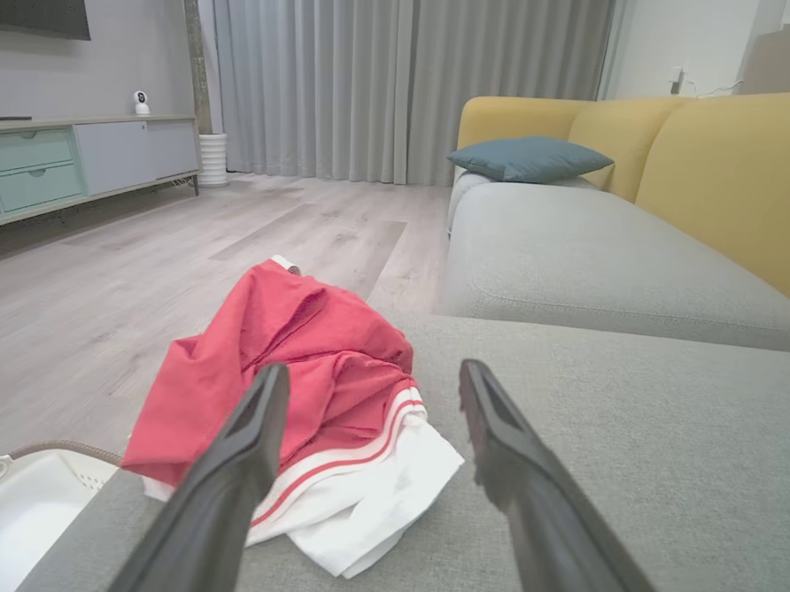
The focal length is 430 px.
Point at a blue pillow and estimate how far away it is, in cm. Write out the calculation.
Pixel: (534, 160)
Endpoints: (450, 159), (611, 159)
Size in pixels = 611 − 450 = 161 px
True size ≈ 63.9 cm
Distance = focal length × true size / size in pixels = 430 × 63.9 / 161 = 170.7 cm
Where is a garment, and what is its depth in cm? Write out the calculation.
Pixel: (368, 463)
Endpoints: (168, 354), (442, 487)
Size in pixels = √((442 − 168)² + (487 − 354)²) = 305 px
True size ≈ 17.7 cm
Distance = focal length × true size / size in pixels = 430 × 17.7 / 305 = 25.0 cm
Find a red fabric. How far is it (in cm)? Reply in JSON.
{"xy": [294, 321], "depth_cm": 31.3}
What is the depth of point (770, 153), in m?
0.850
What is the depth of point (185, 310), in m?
1.361
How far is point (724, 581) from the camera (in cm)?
21.8
